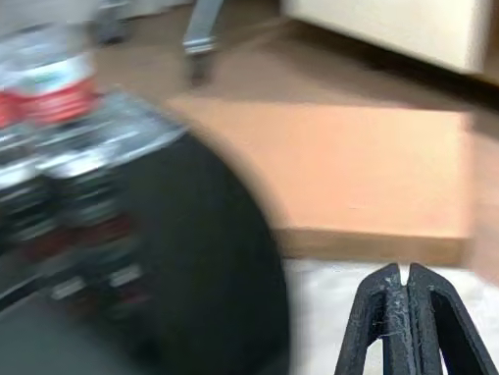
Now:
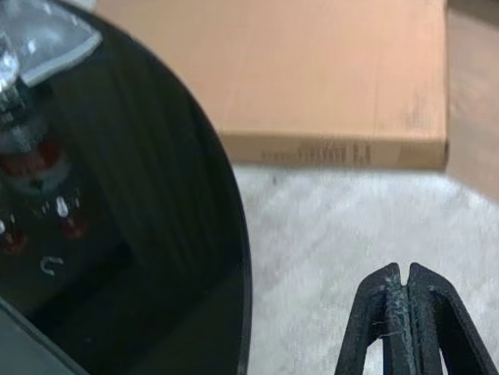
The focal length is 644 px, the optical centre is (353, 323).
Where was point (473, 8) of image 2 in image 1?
[492, 130]
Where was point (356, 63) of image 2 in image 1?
[384, 172]
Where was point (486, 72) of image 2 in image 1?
out of view
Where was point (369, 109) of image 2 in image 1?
[395, 211]
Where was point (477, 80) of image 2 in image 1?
[494, 190]
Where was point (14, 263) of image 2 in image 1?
[94, 306]
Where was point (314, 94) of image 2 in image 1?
[346, 197]
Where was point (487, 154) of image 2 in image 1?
out of view
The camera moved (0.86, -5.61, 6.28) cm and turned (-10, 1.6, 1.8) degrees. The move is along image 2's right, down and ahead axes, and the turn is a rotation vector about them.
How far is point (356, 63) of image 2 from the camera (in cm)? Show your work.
Match in image 1: (384, 172)
Lens distortion: small
Corrected for the turn = (384, 172) rotated by (10, -1.6, -1.8) degrees = (360, 47)
Disparity in y = 47 − 63 = -16 px
Pixels from centre = 47 − 323 = -276 px
Depth = (focal length × move down − pixels from centre × move ahead) / disparity = (644 × (-5.61) − (-276) × 6.28) / (-16) = (-3612.84 − (-1733.28)) / (-16) = -1879.56 / (-16) = 117.5 cm
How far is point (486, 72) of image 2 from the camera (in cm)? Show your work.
Match in image 1: out of view, so can't triangulate
Estimated depth ≈ 125.8 cm
